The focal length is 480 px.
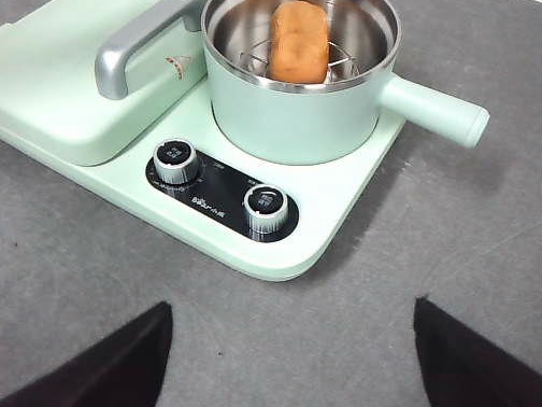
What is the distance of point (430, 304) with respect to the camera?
0.12 m

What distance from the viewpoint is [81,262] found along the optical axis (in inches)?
16.19

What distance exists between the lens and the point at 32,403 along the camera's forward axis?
7.9cm

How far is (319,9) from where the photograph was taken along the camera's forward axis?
1.315 feet

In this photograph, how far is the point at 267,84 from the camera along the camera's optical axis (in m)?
0.34

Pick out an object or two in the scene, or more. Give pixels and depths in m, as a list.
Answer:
- potato (297, 40): 0.370 m

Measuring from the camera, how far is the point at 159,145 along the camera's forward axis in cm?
38.5

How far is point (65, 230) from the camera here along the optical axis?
428 millimetres

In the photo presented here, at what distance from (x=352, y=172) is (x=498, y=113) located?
0.23 meters

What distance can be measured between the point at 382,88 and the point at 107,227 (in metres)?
0.26

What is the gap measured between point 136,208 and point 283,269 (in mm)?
130

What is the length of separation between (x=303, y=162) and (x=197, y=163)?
8.7cm

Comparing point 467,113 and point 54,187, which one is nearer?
point 467,113

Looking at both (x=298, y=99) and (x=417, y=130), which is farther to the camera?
(x=417, y=130)

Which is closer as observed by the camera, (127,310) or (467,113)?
(467,113)

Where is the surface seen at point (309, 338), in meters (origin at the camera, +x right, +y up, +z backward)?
(0.030, -0.104, -0.374)

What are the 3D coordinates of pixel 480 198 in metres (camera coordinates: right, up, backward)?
(0.200, 0.005, -0.455)

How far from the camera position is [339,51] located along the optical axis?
0.44 meters
